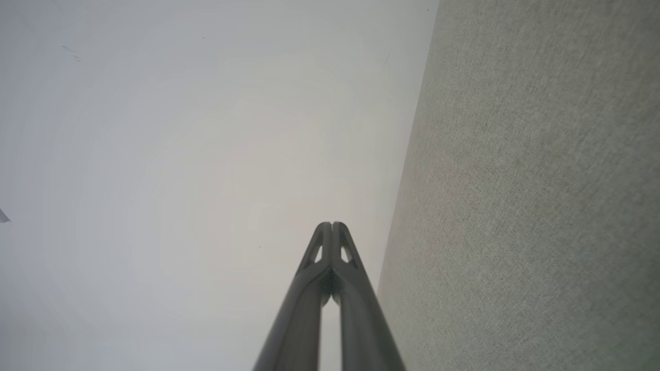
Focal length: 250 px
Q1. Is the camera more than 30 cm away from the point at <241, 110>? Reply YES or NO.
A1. YES

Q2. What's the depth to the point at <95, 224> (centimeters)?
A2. 54.7 cm

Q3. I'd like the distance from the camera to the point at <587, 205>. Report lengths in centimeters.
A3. 11.7 cm

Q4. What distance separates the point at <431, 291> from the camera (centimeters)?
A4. 29.0 cm

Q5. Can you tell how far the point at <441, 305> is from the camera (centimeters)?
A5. 26.4 cm

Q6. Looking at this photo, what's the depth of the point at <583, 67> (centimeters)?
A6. 11.6 cm

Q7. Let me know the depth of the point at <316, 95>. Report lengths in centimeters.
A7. 48.9 cm

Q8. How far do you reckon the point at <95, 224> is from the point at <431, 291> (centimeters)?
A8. 69.0 cm

